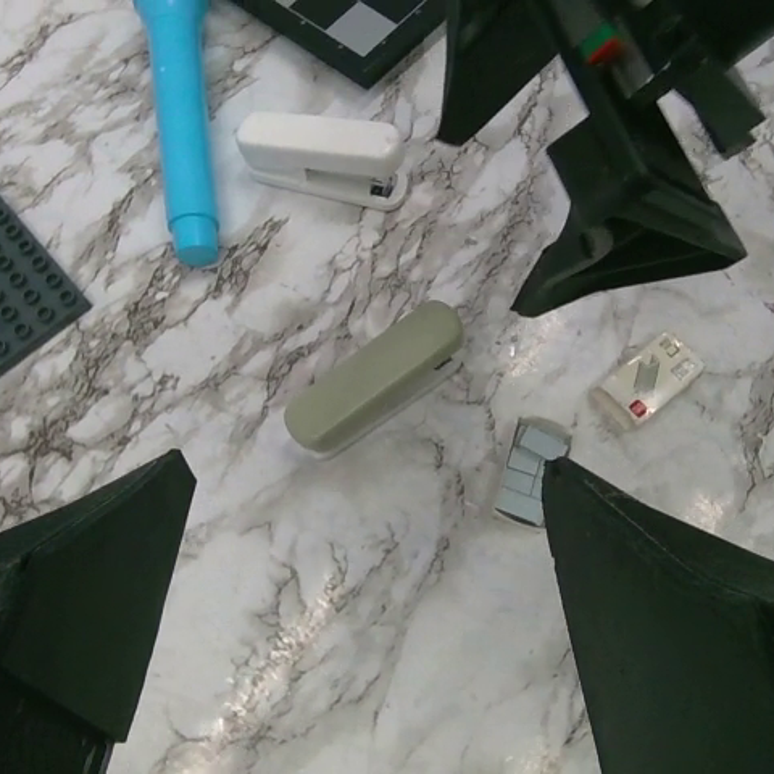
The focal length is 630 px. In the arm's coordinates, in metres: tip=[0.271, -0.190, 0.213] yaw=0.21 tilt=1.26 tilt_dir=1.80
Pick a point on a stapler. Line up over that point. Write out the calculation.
Stapler: at (374, 381)
Spot straight below the gripper: (397, 570)
Offset right in the image ≈ -0.009 m
Offset up in the image ≈ 0.090 m
Image right, in the arm's axes = (cos(yaw), sin(yaw)) = (cos(0.21), sin(0.21)) = (0.978, 0.208)
Image up, in the arm's axes = (-sin(yaw), cos(yaw)) = (-0.208, 0.978)
Move = offset right × image right + offset up × image up = -0.009 × (0.978, 0.208) + 0.090 × (-0.208, 0.978) = (-0.028, 0.086) m
Goal = tip + move = (0.271, -0.190) + (-0.028, 0.086) = (0.243, -0.104) m
Length of the move = √((-0.028)² + 0.086²) = 0.090 m
Lined up before moving (within 0.02 m)? 0.090 ≥ 0.02, so no
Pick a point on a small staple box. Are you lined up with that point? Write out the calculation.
Small staple box: at (645, 382)
Spot straight below the gripper: (397, 570)
Offset right in the image ≈ 0.137 m
Offset up in the image ≈ 0.096 m
Image right, in the arm's axes = (cos(yaw), sin(yaw)) = (cos(0.21), sin(0.21)) = (0.978, 0.208)
Image up, in the arm's axes = (-sin(yaw), cos(yaw)) = (-0.208, 0.978)
Move = offset right × image right + offset up × image up = 0.137 × (0.978, 0.208) + 0.096 × (-0.208, 0.978) = (0.114, 0.122) m
Goal = tip + move = (0.271, -0.190) + (0.114, 0.122) = (0.385, -0.068) m
Length of the move = √(0.114² + 0.122²) = 0.167 m
Lined up (within 0.02 m)? 0.167 ≥ 0.02, so no
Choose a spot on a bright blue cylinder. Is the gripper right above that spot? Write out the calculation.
Bright blue cylinder: at (176, 121)
Spot straight below the gripper: (397, 570)
Offset right in the image ≈ -0.134 m
Offset up in the image ≈ 0.268 m
Image right, in the arm's axes = (cos(yaw), sin(yaw)) = (cos(0.21), sin(0.21)) = (0.978, 0.208)
Image up, in the arm's axes = (-sin(yaw), cos(yaw)) = (-0.208, 0.978)
Move = offset right × image right + offset up × image up = -0.134 × (0.978, 0.208) + 0.268 × (-0.208, 0.978) = (-0.187, 0.234) m
Goal = tip + move = (0.271, -0.190) + (-0.187, 0.234) = (0.084, 0.044) m
Length of the move = √((-0.187)² + 0.234²) = 0.300 m
Lined up (within 0.02 m)? 0.300 ≥ 0.02, so no
